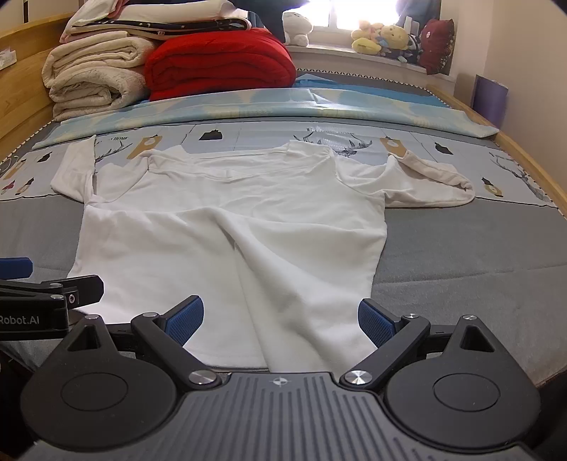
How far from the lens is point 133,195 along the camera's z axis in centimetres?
41.1

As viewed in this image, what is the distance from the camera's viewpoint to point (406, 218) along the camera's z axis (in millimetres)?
381

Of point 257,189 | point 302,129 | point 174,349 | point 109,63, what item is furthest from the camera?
point 109,63

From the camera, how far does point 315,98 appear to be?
0.795 m

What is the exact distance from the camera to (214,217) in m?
0.337

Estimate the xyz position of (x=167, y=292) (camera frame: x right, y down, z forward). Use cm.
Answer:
(-12.6, 6.1, 27.7)

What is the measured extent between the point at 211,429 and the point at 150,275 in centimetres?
28.9

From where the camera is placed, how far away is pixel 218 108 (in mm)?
715

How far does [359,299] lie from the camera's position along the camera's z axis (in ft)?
0.887

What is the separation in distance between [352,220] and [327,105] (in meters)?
0.551

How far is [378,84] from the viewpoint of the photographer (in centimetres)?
111.2

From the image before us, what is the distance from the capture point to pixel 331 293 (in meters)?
0.278

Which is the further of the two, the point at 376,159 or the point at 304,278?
the point at 376,159

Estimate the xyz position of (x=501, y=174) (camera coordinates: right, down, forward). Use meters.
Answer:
(0.617, -0.177, 0.531)

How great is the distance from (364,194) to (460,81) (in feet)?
4.738

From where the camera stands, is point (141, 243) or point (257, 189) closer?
point (141, 243)

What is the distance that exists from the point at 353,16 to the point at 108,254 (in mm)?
2378

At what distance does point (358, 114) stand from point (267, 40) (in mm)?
449

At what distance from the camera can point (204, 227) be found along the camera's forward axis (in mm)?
334

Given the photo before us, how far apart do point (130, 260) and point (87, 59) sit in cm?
106.2

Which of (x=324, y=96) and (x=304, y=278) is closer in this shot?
(x=304, y=278)

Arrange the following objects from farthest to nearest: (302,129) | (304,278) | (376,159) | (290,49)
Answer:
(290,49) > (302,129) > (376,159) > (304,278)

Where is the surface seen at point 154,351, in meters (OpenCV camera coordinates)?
(-0.037, 0.034, 0.067)
